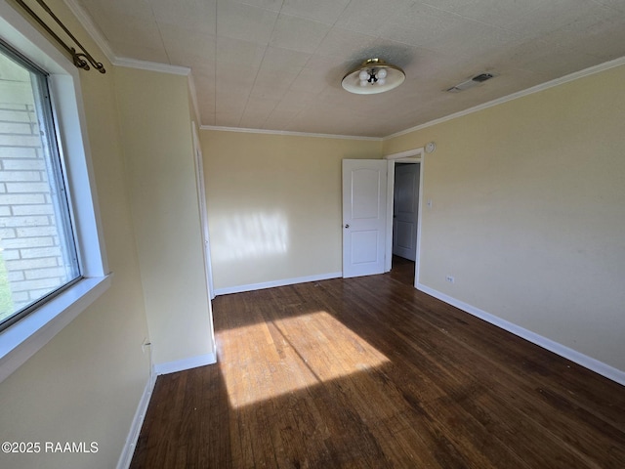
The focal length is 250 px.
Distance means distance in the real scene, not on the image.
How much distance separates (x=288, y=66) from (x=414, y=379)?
8.21 feet

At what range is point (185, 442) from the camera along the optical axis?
1477 millimetres

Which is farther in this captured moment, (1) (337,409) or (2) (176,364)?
(2) (176,364)

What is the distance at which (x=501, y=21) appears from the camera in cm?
137

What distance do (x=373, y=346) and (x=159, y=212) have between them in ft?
7.02

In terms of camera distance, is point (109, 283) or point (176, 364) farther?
point (176, 364)

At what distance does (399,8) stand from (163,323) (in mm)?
2561

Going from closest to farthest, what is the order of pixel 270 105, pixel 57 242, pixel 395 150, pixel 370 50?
pixel 57 242 → pixel 370 50 → pixel 270 105 → pixel 395 150

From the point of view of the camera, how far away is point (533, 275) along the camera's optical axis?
2352 millimetres

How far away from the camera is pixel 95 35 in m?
1.40

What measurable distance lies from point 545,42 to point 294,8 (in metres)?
1.56

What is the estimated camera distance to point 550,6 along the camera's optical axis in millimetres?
1261

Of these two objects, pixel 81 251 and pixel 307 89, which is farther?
pixel 307 89

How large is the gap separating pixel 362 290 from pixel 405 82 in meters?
2.64

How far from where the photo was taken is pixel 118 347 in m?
1.41

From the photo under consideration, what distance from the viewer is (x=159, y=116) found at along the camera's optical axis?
70.4 inches

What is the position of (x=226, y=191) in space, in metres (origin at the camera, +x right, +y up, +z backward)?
(-1.19, 0.60, -3.48)

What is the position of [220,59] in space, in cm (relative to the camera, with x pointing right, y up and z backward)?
(-62, 118, -171)

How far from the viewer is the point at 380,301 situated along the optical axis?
334 cm

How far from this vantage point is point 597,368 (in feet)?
6.45

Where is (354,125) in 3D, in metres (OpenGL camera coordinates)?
(0.56, 1.47, -3.41)

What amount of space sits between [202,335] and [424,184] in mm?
3207

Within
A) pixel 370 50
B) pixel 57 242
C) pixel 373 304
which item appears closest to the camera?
pixel 57 242
